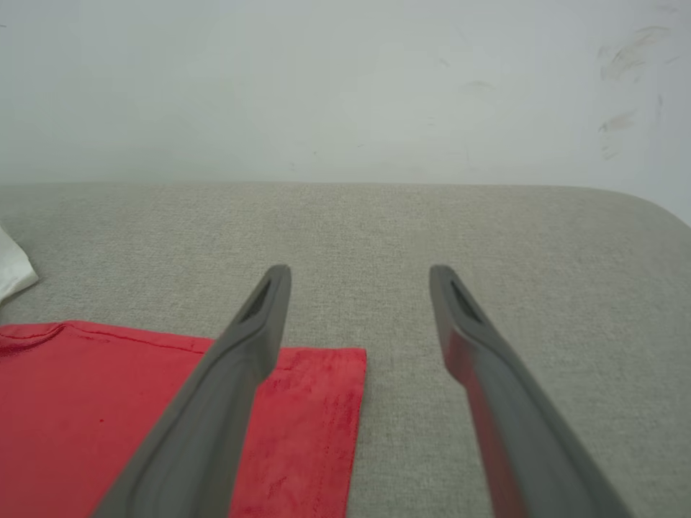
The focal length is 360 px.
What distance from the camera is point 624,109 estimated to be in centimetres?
46.6

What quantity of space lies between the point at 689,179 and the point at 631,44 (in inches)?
10.10

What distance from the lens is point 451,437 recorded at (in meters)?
0.180

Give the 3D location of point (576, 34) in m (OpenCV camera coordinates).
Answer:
(0.288, -0.282, 0.415)

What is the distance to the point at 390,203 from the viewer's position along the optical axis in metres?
0.360

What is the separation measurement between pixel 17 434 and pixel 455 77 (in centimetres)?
54.4

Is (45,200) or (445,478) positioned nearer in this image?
(445,478)

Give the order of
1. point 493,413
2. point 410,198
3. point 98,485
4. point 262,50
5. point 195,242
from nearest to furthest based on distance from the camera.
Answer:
point 493,413 → point 98,485 → point 195,242 → point 410,198 → point 262,50

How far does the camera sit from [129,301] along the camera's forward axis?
0.256 m

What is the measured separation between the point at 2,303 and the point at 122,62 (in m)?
0.378

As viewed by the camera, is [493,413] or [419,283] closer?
[493,413]

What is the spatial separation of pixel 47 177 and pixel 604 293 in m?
0.815

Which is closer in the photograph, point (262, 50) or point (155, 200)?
point (155, 200)

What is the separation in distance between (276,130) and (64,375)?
41.6cm

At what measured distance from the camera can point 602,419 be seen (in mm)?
185

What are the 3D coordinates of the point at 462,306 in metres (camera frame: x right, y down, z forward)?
(0.030, 0.012, 0.088)

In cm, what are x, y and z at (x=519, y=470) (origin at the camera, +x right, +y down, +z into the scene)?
(2.9, 3.5, 5.6)

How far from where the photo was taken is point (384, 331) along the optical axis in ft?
0.748

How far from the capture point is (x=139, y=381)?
0.204 meters

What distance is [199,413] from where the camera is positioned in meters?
0.064

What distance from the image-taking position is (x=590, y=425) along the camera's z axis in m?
0.182

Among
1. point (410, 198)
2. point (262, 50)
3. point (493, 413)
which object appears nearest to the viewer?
point (493, 413)

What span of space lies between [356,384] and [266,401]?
50 mm
